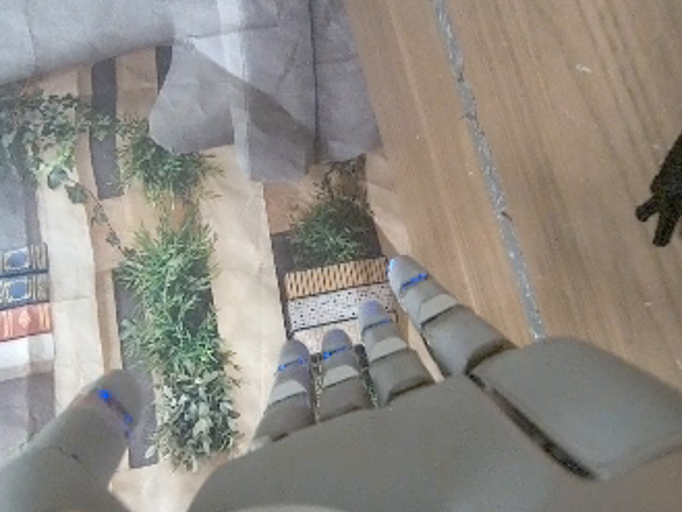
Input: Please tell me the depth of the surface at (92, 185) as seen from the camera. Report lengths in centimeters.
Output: About 52.9 cm
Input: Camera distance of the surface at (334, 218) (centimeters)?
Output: About 53.2 cm
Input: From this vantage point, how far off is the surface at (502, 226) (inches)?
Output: About 11.1 in
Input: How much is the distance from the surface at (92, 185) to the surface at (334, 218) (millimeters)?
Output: About 280 mm
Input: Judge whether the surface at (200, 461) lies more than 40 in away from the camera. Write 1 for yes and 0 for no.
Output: 0
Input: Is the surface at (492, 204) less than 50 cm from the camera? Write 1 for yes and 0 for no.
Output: 1
